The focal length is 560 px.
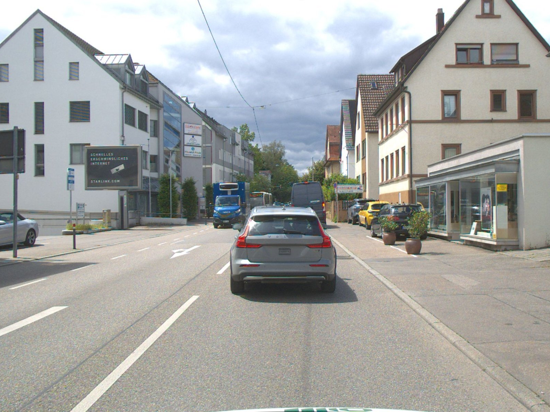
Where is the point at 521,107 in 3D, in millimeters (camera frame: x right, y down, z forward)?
(14719, -5587, 32516)

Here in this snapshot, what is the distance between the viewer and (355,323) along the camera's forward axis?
7.29 metres

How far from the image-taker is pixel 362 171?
165 feet

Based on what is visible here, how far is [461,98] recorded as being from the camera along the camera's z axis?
30.5 metres

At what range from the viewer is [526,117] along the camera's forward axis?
30.5 metres

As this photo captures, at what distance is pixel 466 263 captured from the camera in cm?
1349

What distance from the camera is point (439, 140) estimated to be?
30534 mm

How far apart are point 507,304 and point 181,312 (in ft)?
15.7

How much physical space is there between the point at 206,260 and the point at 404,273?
19.4 feet

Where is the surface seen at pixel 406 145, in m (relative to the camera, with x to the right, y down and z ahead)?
(7.45, -3.29, 31.24)

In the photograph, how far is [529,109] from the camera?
107 feet

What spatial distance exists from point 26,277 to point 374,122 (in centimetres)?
3784

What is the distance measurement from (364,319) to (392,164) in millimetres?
29573

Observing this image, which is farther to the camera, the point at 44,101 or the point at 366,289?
the point at 44,101

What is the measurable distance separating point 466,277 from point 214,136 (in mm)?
69683

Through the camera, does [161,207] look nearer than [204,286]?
No

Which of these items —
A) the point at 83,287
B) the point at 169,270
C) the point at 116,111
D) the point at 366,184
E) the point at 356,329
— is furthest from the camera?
the point at 366,184

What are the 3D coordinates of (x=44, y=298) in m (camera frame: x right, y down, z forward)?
(-3.87, 1.49, 9.54)

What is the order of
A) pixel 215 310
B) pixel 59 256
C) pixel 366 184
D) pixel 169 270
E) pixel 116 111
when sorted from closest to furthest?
1. pixel 215 310
2. pixel 169 270
3. pixel 59 256
4. pixel 116 111
5. pixel 366 184

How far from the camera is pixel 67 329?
23.2 feet

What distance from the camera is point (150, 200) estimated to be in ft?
168

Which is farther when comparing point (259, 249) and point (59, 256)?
point (59, 256)

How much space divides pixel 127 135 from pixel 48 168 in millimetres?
6652
